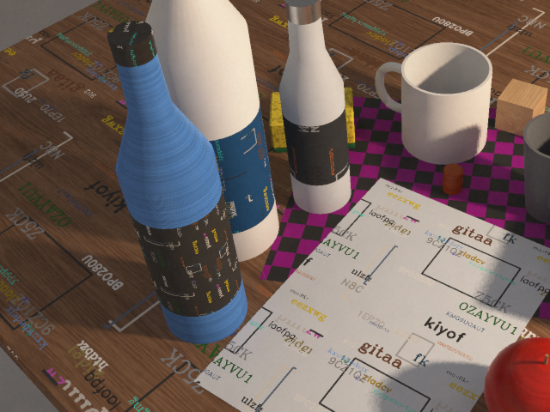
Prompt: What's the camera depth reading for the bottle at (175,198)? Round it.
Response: 0.62 m.

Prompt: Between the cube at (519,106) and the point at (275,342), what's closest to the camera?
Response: The point at (275,342).

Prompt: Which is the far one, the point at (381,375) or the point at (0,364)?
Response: The point at (0,364).

